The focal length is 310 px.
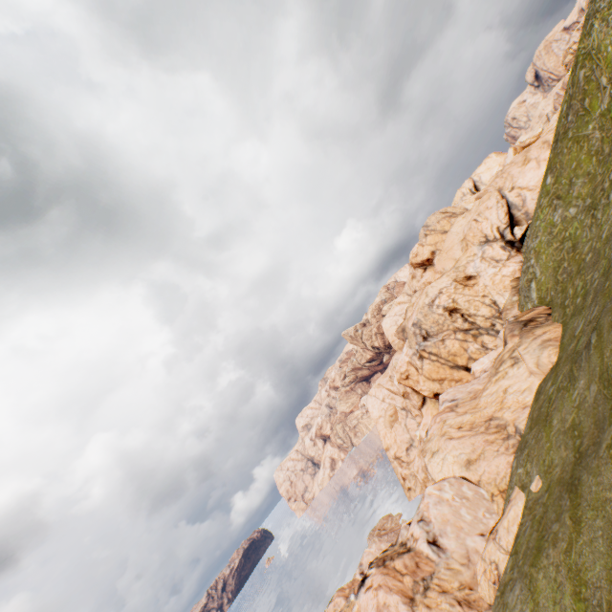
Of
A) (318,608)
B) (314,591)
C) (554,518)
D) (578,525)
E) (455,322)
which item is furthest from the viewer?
(314,591)

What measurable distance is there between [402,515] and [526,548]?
5890cm

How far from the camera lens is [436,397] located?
52.7 m

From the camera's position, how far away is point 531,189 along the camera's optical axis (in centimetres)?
4447

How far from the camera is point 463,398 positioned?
111 ft

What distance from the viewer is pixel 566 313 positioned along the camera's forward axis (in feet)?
85.8

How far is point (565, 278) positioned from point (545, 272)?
3920 mm

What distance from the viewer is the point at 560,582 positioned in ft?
35.8

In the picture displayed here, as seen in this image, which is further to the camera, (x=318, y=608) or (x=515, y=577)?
(x=318, y=608)

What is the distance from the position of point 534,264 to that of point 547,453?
25.8 meters

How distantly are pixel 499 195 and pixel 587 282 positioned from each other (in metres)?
29.5

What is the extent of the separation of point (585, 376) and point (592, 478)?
5.74m

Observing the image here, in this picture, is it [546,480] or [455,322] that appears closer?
[546,480]

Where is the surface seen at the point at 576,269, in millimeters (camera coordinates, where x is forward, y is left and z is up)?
(27219, -24029, 3275)

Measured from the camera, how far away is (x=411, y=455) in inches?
2790

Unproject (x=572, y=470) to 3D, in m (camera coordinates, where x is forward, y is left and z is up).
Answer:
(13.20, -11.48, -7.11)

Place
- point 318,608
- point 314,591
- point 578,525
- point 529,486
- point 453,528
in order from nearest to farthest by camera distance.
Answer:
1. point 578,525
2. point 529,486
3. point 453,528
4. point 318,608
5. point 314,591

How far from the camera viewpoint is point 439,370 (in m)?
50.5

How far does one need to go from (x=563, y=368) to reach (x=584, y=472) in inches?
369

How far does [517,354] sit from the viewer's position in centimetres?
2920

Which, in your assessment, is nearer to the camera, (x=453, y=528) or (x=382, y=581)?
(x=382, y=581)

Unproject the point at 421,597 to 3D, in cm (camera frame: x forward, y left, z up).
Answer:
(1709, -644, -1627)

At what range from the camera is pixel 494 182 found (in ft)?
163
